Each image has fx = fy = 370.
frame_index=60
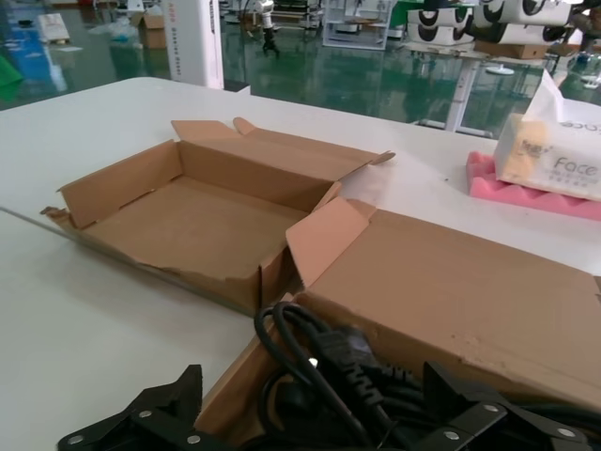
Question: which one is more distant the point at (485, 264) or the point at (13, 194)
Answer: The point at (13, 194)

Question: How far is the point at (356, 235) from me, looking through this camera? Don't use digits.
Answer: Three hundred eighty-two millimetres

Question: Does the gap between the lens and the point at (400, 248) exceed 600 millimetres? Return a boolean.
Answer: False

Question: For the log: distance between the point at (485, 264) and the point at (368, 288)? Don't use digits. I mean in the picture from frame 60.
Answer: One hundred forty millimetres

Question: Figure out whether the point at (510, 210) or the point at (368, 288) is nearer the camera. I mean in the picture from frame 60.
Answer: The point at (368, 288)

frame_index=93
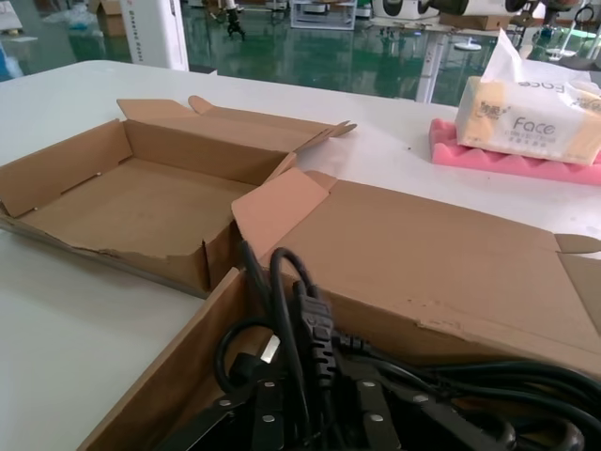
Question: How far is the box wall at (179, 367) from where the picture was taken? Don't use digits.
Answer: Two hundred ten millimetres

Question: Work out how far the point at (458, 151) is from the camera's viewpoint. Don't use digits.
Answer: Four hundred eighty-one millimetres

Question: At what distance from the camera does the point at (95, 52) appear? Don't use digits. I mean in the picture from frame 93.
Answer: Four thousand one hundred five millimetres

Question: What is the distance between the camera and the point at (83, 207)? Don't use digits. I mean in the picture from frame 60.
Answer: Three hundred ninety-five millimetres

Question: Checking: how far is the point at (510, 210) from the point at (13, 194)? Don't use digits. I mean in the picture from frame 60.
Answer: Six hundred forty-four millimetres

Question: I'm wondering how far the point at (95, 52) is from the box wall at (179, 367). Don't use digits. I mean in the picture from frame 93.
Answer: Four thousand nine hundred fifty-three millimetres

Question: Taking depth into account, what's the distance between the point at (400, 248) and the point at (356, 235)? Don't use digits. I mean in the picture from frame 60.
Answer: Forty-six millimetres

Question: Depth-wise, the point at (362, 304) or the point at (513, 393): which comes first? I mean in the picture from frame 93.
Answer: The point at (513, 393)

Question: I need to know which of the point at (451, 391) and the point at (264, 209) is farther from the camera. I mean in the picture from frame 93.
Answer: The point at (264, 209)

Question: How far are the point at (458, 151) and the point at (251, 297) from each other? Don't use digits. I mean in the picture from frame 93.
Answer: Three hundred fifty-five millimetres

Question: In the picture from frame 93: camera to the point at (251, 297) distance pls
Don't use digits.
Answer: Two hundred seventy-one millimetres

